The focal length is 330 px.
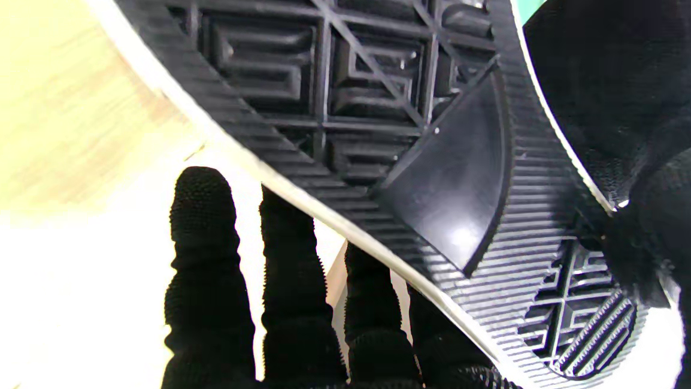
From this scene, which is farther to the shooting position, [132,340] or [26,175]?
[132,340]

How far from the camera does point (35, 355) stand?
4.87 inches

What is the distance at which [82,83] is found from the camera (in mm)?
106

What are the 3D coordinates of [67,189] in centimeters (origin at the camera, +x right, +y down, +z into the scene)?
(-9.3, -0.2, 11.4)

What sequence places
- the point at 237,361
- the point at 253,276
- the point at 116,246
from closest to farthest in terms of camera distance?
1. the point at 237,361
2. the point at 116,246
3. the point at 253,276

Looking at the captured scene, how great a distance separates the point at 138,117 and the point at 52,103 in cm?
2.9

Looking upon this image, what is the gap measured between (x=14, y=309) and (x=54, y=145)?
0.184 feet

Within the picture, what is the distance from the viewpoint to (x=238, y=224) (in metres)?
0.230

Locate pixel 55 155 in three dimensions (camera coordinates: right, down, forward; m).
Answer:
(-0.091, -0.012, 0.107)

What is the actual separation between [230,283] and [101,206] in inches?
2.75

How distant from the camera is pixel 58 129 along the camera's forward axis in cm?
10.5

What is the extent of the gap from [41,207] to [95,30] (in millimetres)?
58

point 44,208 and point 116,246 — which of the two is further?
point 116,246

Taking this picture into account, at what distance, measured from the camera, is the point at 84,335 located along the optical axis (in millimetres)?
141

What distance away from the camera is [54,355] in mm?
132

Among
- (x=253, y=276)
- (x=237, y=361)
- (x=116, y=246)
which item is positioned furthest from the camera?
(x=253, y=276)

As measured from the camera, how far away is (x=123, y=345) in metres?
0.165

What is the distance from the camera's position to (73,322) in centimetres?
13.5

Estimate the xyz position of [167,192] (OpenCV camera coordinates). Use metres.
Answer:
(-0.083, -0.001, 0.157)

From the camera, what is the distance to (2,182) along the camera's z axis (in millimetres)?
96

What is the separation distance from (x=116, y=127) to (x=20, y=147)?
2.9cm

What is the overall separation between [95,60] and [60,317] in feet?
0.313

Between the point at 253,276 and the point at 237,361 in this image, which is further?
the point at 253,276
